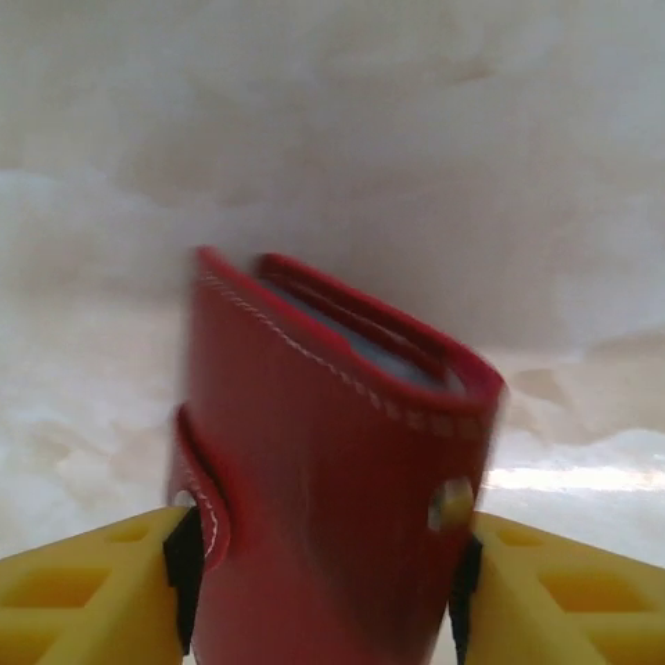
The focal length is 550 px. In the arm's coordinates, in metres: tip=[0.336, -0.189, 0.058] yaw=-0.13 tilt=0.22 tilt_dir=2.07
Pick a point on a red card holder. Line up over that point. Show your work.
Red card holder: at (329, 471)
Going straight down, the gripper lands at: (323, 536)
Gap right in the image ≈ 0.002 m
Gap up in the image ≈ 0.017 m
Image right, in the arm's axes = (cos(yaw), sin(yaw)) = (cos(-0.13), sin(-0.13)) = (0.992, -0.130)
Image up, in the arm's axes = (-sin(yaw), cos(yaw)) = (0.130, 0.992)
Move = gap right × image right + gap up × image up = 0.002 × (0.992, -0.130) + 0.017 × (0.130, 0.992) = (0.004, 0.017) m
New position = tip + move = (0.336, -0.189) + (0.004, 0.017) = (0.340, -0.172) m
Length of the move = √(0.004² + 0.017²) = 0.017 m
Lined up already (within 0.02 m)? 0.017 < 0.02, so yes
